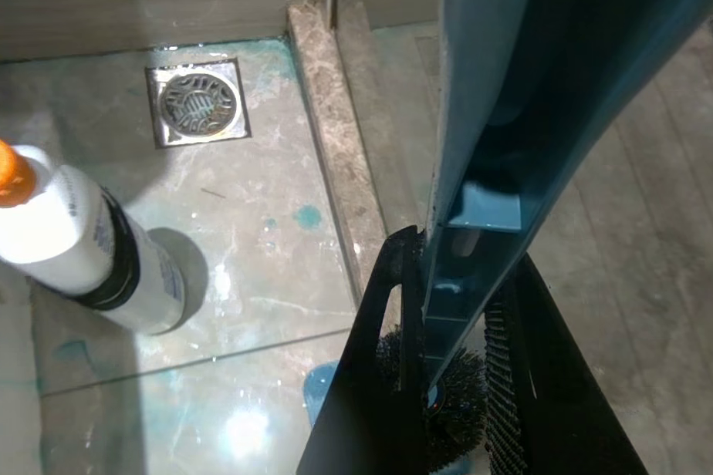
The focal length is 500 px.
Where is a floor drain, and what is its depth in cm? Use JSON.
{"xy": [197, 93], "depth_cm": 54.7}
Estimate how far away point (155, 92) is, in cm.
53.9
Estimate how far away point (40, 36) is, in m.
0.50
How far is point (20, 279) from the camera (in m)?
0.46
